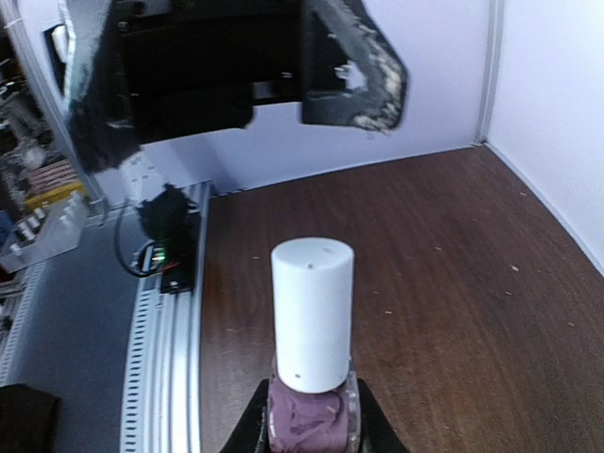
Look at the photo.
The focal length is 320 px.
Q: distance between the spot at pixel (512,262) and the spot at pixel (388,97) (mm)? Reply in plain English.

roughly 527 mm

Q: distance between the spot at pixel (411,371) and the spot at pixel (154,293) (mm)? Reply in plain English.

roughly 441 mm

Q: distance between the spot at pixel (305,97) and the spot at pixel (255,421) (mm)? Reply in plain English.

roughly 115 mm

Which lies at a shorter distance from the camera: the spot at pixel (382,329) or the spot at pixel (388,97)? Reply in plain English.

The spot at pixel (388,97) sits closer.

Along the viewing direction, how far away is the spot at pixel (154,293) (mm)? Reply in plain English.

Roughly 523 mm from the viewpoint.

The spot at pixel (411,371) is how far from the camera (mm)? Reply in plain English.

I'd estimate 378 mm.

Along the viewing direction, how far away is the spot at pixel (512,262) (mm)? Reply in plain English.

That's 469 mm.

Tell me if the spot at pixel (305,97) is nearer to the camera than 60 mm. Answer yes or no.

no

